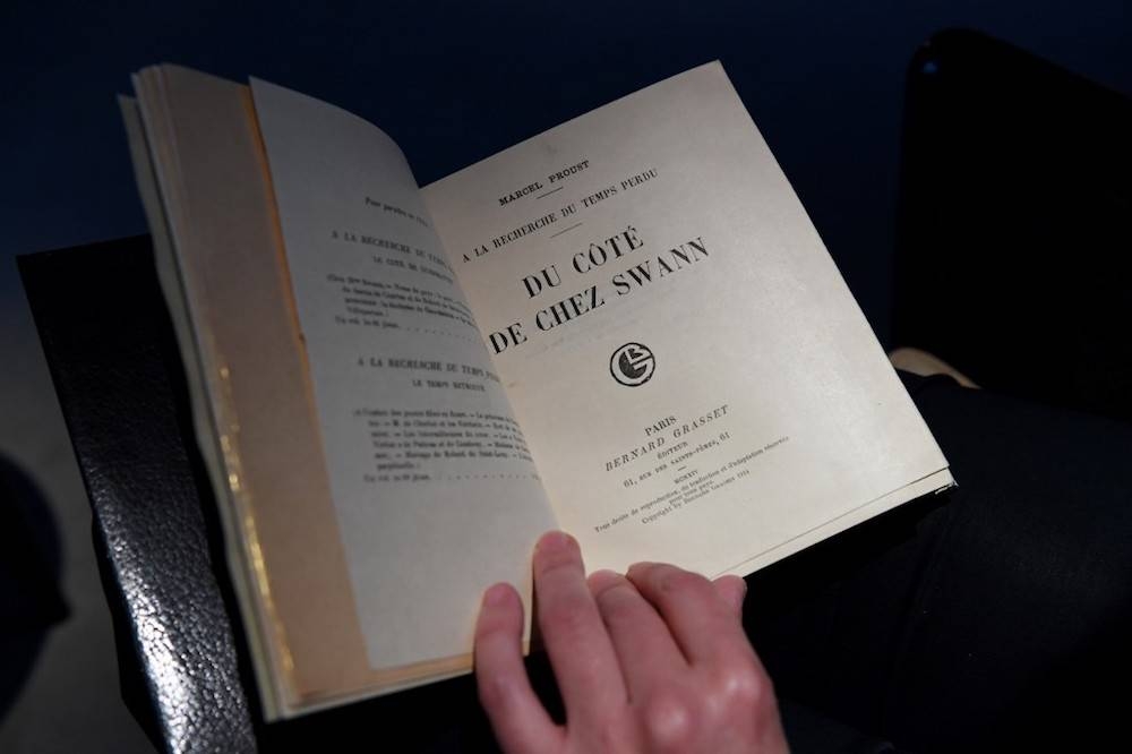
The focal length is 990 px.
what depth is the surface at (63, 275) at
About 0.367 m.
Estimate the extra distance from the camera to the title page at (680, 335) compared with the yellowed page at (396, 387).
About 0.049 m.
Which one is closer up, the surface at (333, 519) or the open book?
The surface at (333, 519).
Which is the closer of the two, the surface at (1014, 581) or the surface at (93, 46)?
The surface at (1014, 581).
